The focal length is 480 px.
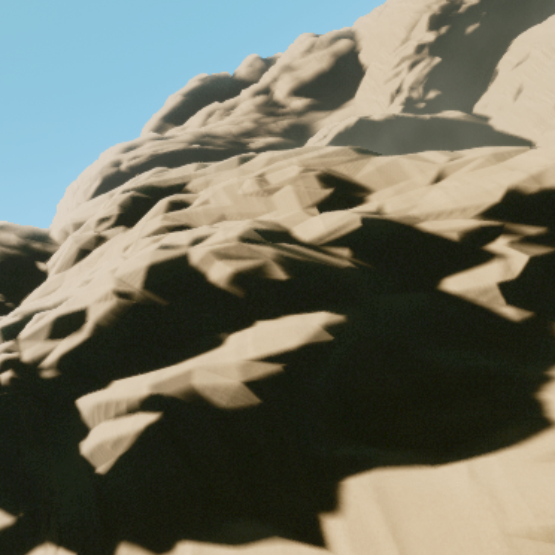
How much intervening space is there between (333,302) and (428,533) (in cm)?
448

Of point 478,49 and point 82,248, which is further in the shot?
point 478,49

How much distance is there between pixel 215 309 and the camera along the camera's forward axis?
34.2ft

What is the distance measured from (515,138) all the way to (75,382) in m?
58.1

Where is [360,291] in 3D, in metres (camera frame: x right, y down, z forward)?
(1.68, 0.27, 10.44)

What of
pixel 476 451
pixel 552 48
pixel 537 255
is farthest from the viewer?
pixel 552 48

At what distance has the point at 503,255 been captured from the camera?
10.6 m

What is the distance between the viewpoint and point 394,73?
6712cm

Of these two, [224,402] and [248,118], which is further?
[248,118]

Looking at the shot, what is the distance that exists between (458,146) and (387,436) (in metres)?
57.9

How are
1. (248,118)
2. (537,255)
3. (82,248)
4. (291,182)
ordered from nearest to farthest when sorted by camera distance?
(537,255)
(291,182)
(82,248)
(248,118)

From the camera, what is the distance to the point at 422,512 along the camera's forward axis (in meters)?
6.79

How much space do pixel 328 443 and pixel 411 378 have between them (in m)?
1.88

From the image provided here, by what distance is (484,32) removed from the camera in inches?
2581

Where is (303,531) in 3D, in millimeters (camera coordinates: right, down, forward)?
(340, 3816, 7516)

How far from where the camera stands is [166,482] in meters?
8.98

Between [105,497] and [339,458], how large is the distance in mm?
4648

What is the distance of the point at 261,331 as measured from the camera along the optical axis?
922cm

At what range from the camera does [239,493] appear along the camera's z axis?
8.66m

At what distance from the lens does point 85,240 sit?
17382mm

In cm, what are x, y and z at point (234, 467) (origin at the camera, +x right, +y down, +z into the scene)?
(-82, 342, 880)

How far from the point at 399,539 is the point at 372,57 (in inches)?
3154

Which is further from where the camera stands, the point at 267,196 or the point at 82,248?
the point at 82,248
